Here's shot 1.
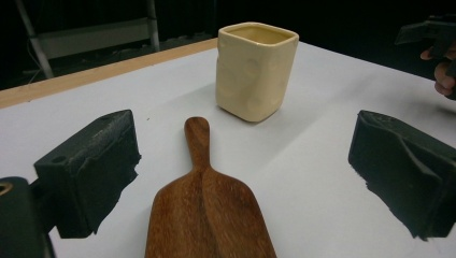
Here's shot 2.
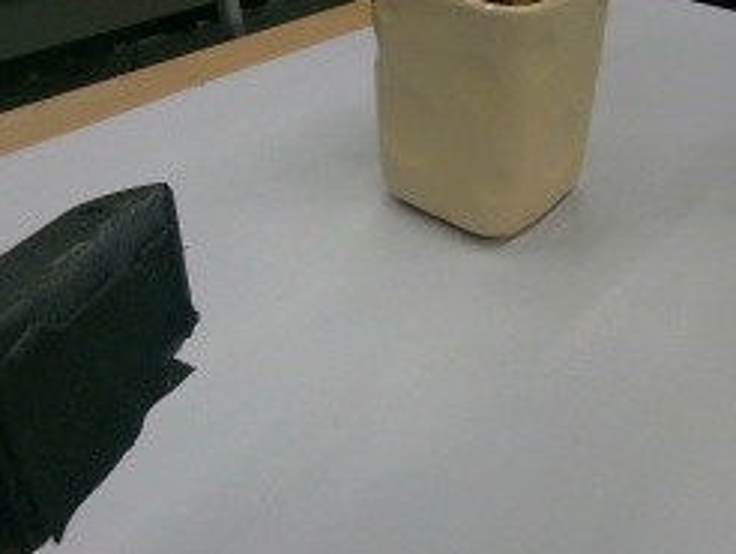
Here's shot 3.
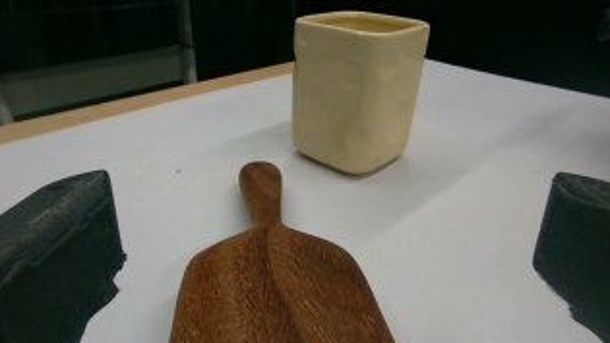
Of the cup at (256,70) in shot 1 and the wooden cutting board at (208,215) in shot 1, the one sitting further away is the cup.
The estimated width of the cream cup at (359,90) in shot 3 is 97 mm.
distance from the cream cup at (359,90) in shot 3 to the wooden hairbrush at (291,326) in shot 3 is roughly 196 mm
